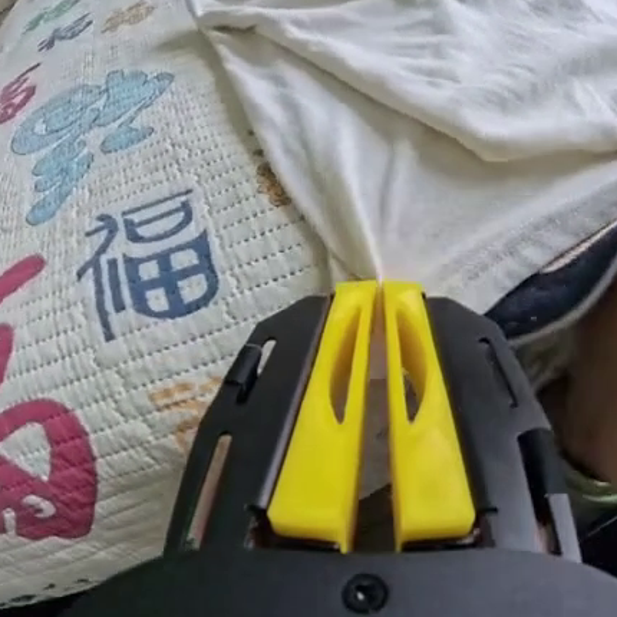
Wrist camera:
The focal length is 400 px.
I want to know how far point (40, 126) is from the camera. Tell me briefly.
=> The depth is 42.4 centimeters.
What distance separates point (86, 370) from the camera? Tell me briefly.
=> Around 27.1 centimeters.
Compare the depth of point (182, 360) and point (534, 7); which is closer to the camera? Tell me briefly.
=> Point (182, 360) sits closer.
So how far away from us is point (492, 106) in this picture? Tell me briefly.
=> Depth: 27.8 centimeters.
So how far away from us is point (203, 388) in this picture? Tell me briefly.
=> Looks like 27.4 centimeters.
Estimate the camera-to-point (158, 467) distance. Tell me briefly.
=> It's roughly 27.7 centimeters from the lens.
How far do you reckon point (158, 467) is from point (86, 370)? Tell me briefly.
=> Roughly 8.5 centimeters.
